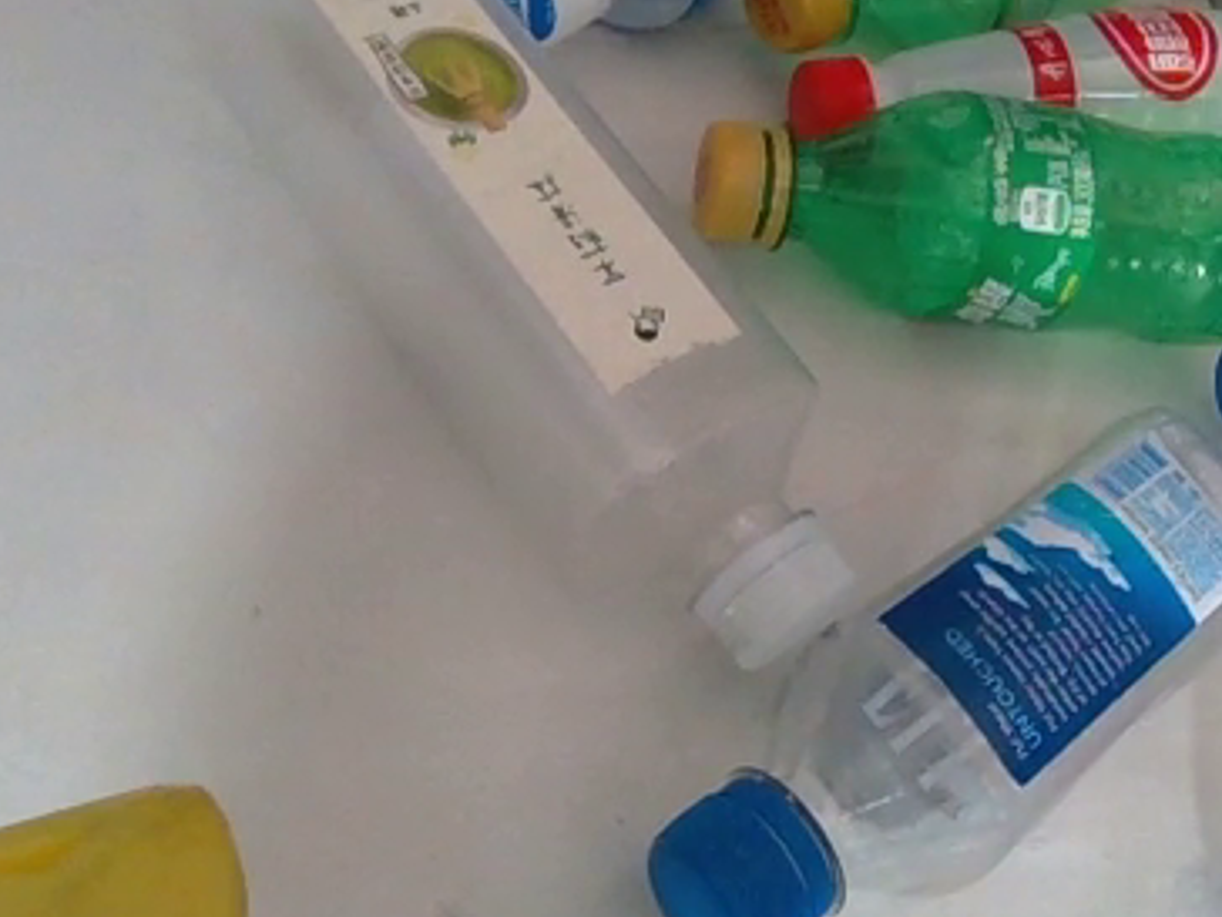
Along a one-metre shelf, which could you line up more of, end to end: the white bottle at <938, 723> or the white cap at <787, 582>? The white cap
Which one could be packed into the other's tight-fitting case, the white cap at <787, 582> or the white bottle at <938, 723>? The white cap
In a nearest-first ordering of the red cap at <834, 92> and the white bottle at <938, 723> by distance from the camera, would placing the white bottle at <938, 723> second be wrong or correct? Wrong
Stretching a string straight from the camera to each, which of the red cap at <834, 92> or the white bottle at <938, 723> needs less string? The white bottle
